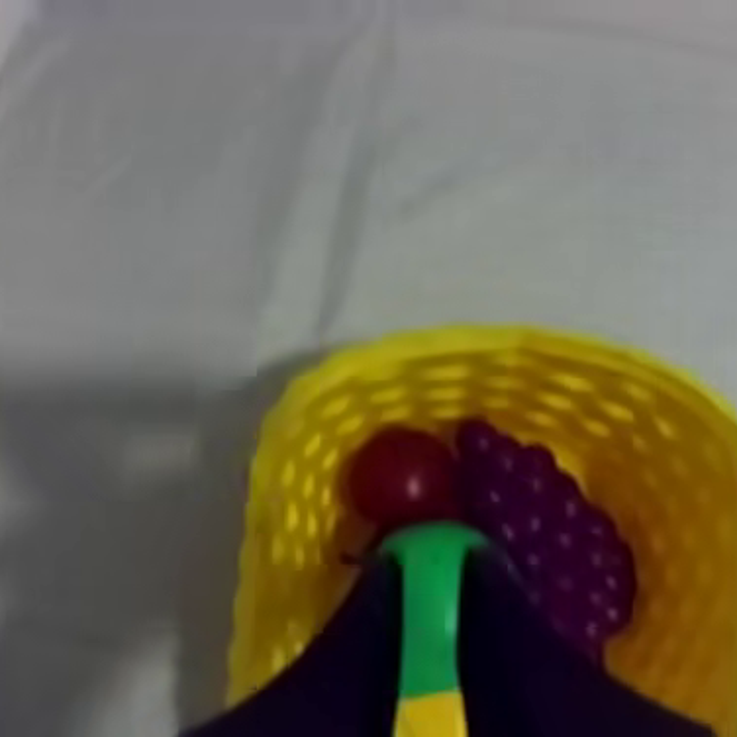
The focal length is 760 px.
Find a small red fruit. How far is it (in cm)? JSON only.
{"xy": [398, 471], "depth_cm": 33.3}
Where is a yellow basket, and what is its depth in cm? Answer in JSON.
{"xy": [679, 451], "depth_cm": 30.2}
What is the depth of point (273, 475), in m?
0.279
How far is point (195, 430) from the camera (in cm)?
38.7
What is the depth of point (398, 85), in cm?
44.2
